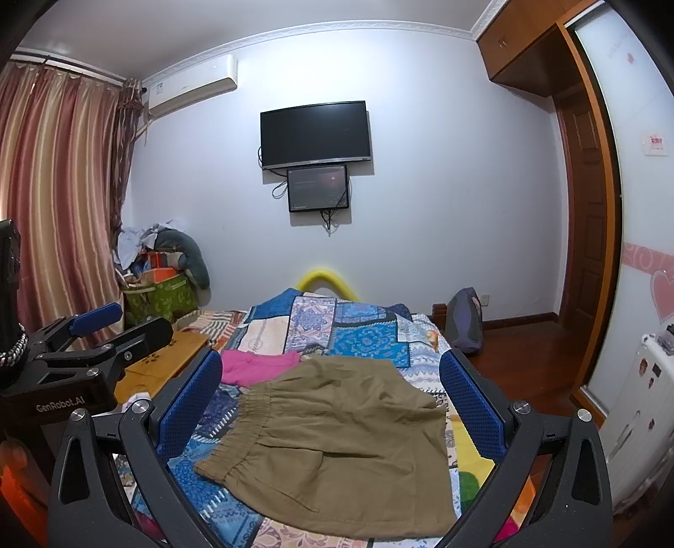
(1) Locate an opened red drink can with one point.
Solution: no opened red drink can in view
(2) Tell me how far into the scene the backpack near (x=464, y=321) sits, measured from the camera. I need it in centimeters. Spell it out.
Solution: one hundred fifty-five centimetres
